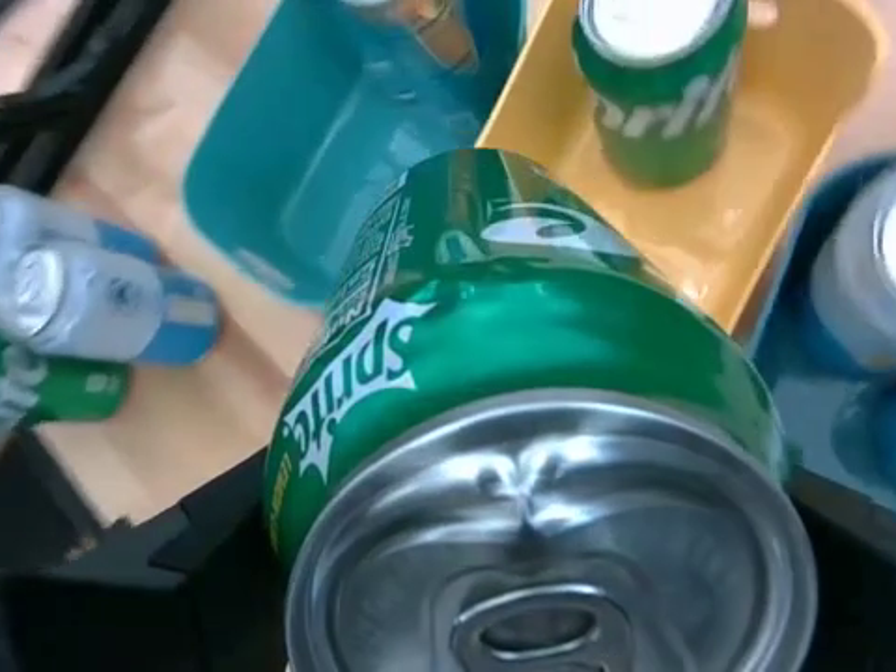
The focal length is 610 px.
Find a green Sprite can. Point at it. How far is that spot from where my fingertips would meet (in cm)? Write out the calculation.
Where the fingertips would meet: pixel (502, 444), depth: about 10.9 cm
Green Sprite can: pixel (529, 430), depth: about 5.7 cm
Ahead = object depth - fingertip depth = 5.7 - 10.9 = -5.2 cm
Right of the fingertips: about -0.2 cm
Down from the fingertips: about -1.0 cm
Distance = sqrt(ahead^2 + right^2 + down^2) = sqrt((-5.2)^2 + (-0.2)^2 + (-1.0)^2) = 5.3 cm
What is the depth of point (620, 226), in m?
0.331
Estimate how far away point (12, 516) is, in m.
1.507
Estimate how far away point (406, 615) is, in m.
0.063
